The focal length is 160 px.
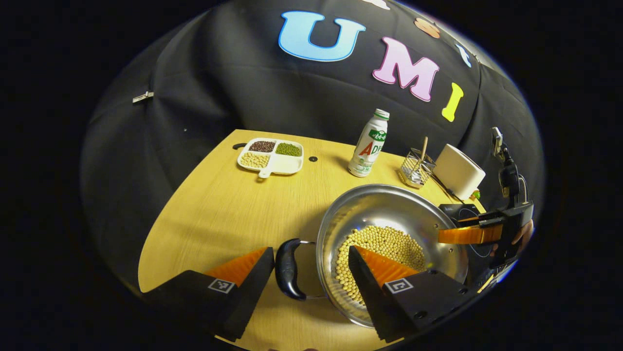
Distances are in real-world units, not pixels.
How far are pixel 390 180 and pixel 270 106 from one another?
50.0 centimetres

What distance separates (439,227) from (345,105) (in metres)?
0.547

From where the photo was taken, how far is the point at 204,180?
287 mm

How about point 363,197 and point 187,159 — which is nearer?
point 363,197

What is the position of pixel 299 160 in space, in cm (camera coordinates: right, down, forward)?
(-3.0, -5.4, 39.9)

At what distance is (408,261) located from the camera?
0.210 metres

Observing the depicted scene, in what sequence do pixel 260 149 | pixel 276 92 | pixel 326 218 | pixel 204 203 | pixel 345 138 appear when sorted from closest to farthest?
1. pixel 326 218
2. pixel 204 203
3. pixel 260 149
4. pixel 276 92
5. pixel 345 138

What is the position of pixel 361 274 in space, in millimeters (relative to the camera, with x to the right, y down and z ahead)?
(39, 84, 95)

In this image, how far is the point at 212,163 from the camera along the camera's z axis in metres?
0.342

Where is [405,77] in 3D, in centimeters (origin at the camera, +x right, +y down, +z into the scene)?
(40.9, -50.3, 44.1)

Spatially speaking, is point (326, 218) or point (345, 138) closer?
point (326, 218)

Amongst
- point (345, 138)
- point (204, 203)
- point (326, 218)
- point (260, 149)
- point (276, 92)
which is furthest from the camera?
point (345, 138)

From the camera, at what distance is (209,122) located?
0.479 m

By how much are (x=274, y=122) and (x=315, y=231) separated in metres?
0.474

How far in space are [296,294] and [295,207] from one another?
203mm

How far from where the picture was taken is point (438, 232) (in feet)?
0.726

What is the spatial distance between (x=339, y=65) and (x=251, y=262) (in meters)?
0.651

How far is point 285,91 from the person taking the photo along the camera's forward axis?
47.5 cm

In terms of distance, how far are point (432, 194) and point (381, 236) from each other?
1.052 feet

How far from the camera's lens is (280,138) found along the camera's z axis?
53.0cm

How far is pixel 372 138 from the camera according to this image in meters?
0.348

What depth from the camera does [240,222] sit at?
0.765ft
